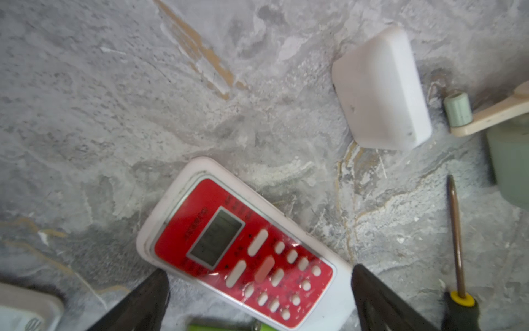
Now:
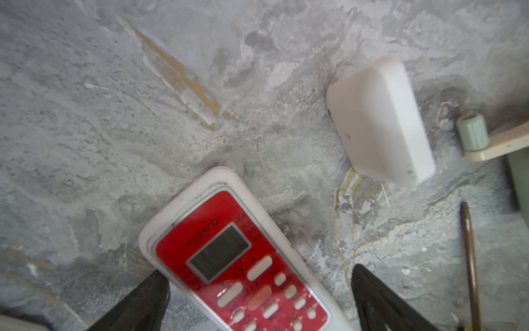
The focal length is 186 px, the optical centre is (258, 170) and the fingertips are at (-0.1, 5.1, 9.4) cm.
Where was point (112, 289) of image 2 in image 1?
[125, 258]
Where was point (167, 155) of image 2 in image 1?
[182, 123]
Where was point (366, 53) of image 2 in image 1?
[367, 33]
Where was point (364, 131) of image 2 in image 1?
[368, 99]
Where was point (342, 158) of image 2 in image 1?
[345, 131]
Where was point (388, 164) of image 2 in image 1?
[389, 129]
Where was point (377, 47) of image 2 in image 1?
[377, 27]
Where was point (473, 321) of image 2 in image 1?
[458, 287]
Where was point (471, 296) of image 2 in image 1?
[456, 264]
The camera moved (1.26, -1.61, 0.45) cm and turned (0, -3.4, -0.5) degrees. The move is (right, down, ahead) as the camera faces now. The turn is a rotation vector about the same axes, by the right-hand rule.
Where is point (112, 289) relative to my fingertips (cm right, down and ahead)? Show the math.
In image 1: (125, 258)
Lens distortion: small
Corrected for the turn = (125, 258) rotated by (0, 3.4, 0.5) degrees = (140, 253)
Shift in y = 253 - 289 = -36 px
Pixels from centre = 253 - 170 = 83 px
Depth = (focal length · move down - pixels from centre · move ahead) / shift = (186 · (-1.61) - 83 · 0.45) / (-36) = (-299.46 - 37.35) / (-36) = -336.81 / (-36) = 9.4 cm
Right of the camera ≈ -7.5 cm
Down from the camera ≈ 5.6 cm
From the fingertips = (right, down, depth) - fingertips = (-7.5, 5.6, 9.4) - (-0.1, 5.1, 9.4) = (-7.4, 0.5, 0.0) cm
If I closed now, would that point be between the fingertips? no
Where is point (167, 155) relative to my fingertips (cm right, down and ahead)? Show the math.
In image 1: (182, 123)
Lens distortion: small
Corrected for the turn = (182, 123) rotated by (0, 3.4, 0.5) degrees = (195, 123)
Shift in y = 123 - 155 = -32 px
Pixels from centre = 123 - 170 = -47 px
Depth = (focal length · move down - pixels from centre · move ahead) / shift = (186 · (-1.61) - (-47) · 0.45) / (-32) = (-299.46 - (-21.15)) / (-32) = -278.31 / (-32) = 8.7 cm
Right of the camera = (x - centre x) · depth / focal length = (167 - 258) · 8.7 / 186 = -4.3 cm
Down from the camera = (y - centre y) · depth / focal length = (155 - 170) · 8.7 / 186 = -0.7 cm
From the fingertips = (right, down, depth) - fingertips = (-4.3, -0.7, 8.7) - (-0.1, 5.1, 9.4) = (-4.2, -5.8, -0.7) cm
If I closed now, would that point be between the fingertips? no
